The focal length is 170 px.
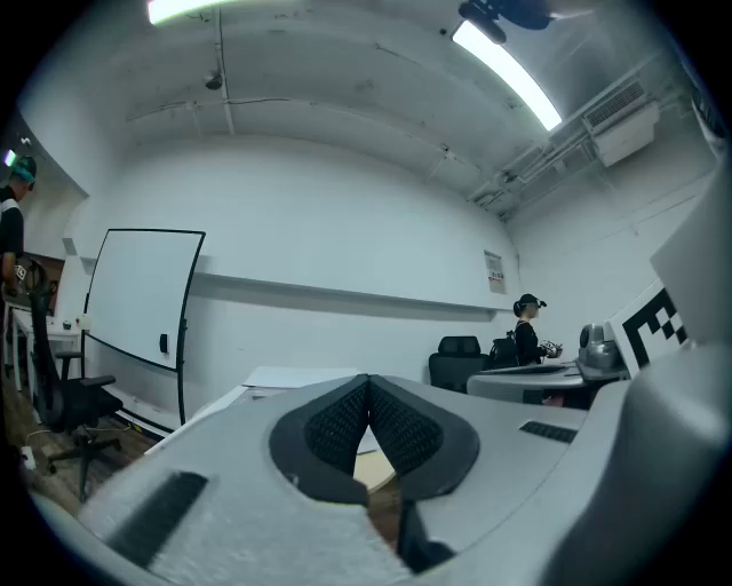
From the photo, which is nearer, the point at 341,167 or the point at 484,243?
the point at 341,167

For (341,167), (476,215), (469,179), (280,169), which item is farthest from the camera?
(476,215)

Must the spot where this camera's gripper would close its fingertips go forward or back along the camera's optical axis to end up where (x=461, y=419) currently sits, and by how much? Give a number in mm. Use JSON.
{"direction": "back", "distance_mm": 57}

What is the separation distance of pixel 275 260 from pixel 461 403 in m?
1.276

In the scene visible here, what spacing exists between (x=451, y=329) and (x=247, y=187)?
2.267 metres

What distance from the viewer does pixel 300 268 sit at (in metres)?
1.154

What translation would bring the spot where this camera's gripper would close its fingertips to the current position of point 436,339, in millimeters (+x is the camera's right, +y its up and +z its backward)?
(644, -397, -1404)

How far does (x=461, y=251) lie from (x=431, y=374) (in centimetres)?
132.1

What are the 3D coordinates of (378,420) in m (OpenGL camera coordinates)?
(0.007, -0.080, -0.092)

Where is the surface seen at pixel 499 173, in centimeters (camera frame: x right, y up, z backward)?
(165.4, 147.3, -158.2)

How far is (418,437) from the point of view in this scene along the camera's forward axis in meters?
0.062

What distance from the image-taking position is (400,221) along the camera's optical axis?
1538 mm

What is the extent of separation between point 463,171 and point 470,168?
88 millimetres

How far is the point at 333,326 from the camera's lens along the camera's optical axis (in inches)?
49.59

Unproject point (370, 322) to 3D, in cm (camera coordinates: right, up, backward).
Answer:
(2.8, -24.6, -135.3)

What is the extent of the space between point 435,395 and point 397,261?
1391mm

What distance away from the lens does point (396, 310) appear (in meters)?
1.447

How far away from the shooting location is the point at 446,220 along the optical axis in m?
1.780

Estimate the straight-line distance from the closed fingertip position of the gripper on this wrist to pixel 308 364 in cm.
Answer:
121.5

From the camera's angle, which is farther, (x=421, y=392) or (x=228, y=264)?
(x=228, y=264)

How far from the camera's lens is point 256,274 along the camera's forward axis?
41.43 inches

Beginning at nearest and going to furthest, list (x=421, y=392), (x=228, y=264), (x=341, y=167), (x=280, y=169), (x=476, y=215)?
(x=421, y=392)
(x=228, y=264)
(x=280, y=169)
(x=341, y=167)
(x=476, y=215)

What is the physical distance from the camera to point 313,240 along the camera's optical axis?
122.9 centimetres

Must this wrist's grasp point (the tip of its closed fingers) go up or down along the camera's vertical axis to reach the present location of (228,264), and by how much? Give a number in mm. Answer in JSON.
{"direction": "up", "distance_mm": 235}

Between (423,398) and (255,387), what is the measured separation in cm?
52.2

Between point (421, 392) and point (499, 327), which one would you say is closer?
point (421, 392)

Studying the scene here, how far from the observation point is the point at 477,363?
1.080m
